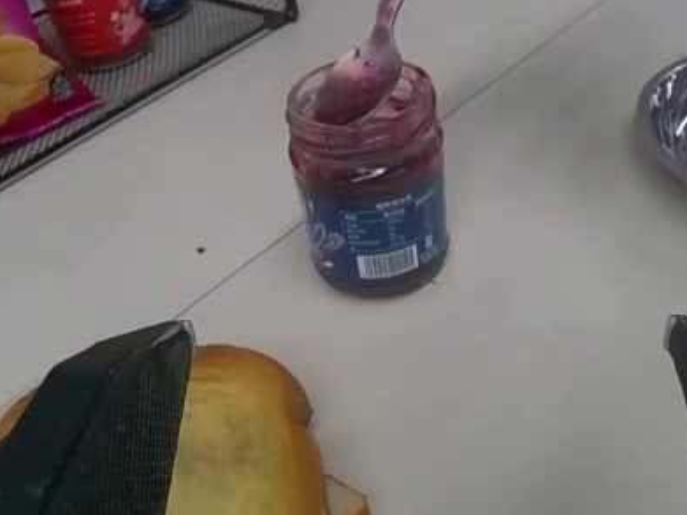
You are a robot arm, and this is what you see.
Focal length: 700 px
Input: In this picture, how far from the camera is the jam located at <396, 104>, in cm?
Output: 23.8 centimeters
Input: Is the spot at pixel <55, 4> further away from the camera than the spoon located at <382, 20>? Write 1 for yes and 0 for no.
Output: 1
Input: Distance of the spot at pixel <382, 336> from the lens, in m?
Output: 0.262 meters
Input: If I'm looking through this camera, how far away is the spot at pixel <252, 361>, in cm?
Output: 22.3 centimeters
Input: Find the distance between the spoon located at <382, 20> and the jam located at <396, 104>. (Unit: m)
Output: 0.037 meters
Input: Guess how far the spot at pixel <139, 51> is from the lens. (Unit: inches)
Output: 18.2 inches
